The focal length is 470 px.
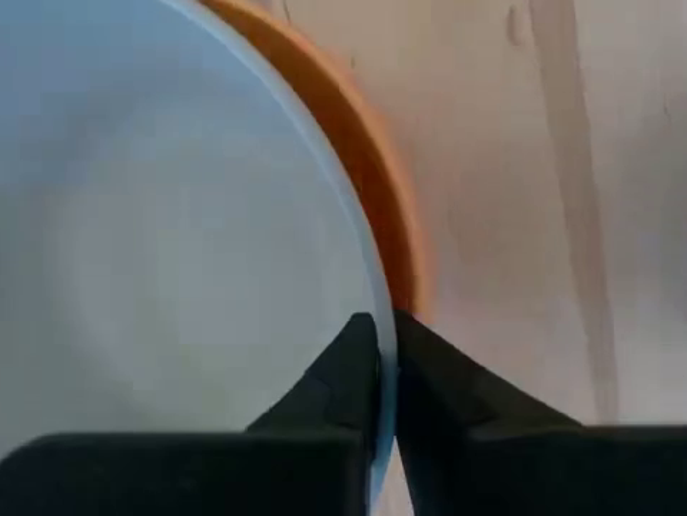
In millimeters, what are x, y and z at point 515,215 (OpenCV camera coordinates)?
(63, -15, 169)

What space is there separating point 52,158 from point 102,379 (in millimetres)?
74

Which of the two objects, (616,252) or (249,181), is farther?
(616,252)

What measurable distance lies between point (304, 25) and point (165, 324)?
4.91 inches

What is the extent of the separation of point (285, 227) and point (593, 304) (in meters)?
0.114

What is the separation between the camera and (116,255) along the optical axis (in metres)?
0.154

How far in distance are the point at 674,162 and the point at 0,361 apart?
0.229 m

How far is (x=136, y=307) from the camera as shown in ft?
0.514

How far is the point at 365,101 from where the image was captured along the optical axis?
17.8cm

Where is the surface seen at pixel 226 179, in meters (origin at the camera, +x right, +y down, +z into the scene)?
(-0.035, -0.024, 0.140)

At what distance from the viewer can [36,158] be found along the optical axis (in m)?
0.142

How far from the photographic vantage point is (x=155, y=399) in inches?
6.13

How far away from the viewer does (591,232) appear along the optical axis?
6.43 inches

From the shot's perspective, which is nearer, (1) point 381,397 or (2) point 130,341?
(1) point 381,397

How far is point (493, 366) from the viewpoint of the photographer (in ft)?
0.592

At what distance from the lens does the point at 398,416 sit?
90 mm

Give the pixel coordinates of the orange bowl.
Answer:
(374,171)

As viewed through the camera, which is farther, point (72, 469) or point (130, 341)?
point (130, 341)
